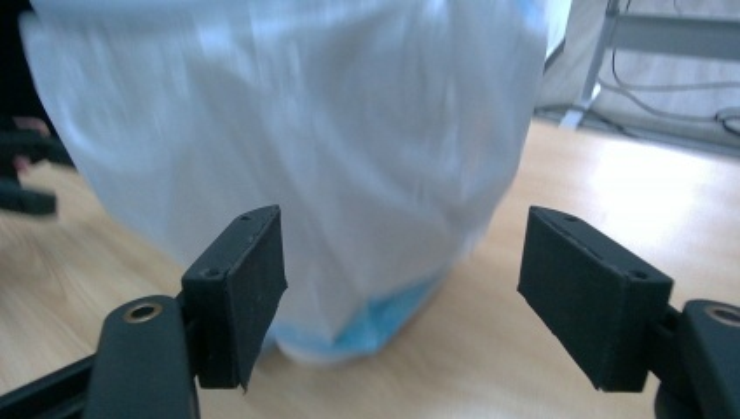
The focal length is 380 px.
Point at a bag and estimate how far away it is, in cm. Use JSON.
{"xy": [332, 131], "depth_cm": 13.3}
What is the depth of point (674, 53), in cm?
144.3
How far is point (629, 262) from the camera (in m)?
0.070
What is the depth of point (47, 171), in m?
0.537
